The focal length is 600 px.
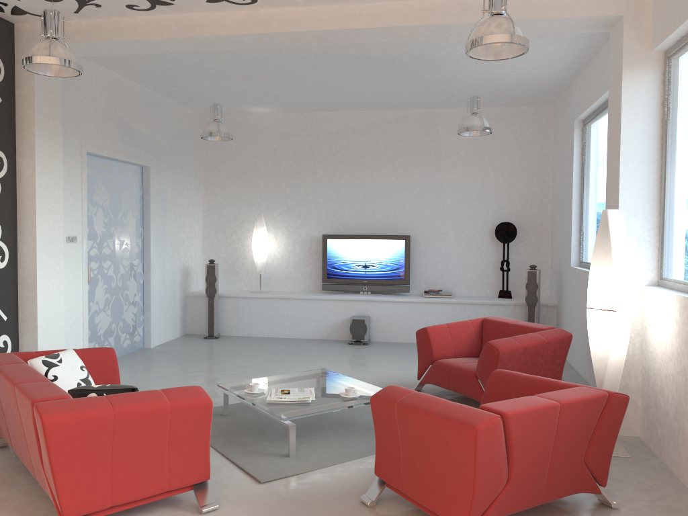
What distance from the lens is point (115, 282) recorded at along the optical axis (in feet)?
24.4

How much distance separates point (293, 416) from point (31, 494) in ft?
5.49

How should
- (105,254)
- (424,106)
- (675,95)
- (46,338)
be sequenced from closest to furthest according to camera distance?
1. (675,95)
2. (46,338)
3. (105,254)
4. (424,106)

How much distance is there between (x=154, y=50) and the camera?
5.62m

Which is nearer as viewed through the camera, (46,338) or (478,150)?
(46,338)

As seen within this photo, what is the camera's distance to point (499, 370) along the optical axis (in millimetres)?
3989

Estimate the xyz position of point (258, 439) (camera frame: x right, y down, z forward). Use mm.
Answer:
(-656, 1386, 4561)

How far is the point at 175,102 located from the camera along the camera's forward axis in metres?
8.79

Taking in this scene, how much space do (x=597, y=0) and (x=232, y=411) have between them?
452cm

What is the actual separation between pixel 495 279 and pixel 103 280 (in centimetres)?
553

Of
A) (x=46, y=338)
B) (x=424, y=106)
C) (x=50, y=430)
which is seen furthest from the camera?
(x=424, y=106)

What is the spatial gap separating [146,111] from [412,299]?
4.49 meters

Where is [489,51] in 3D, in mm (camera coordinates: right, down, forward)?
(926, -1316, 3794)

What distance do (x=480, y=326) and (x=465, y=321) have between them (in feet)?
0.57

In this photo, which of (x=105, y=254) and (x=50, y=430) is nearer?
(x=50, y=430)

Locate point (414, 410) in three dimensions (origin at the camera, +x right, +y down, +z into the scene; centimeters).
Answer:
(37, 81, 317)

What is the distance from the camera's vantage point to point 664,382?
419cm

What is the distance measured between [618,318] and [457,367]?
157cm

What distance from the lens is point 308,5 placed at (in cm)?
500

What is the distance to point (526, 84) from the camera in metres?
7.60

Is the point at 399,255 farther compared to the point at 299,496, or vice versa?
the point at 399,255

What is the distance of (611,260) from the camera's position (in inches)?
168

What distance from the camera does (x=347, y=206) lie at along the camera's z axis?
9.39 meters
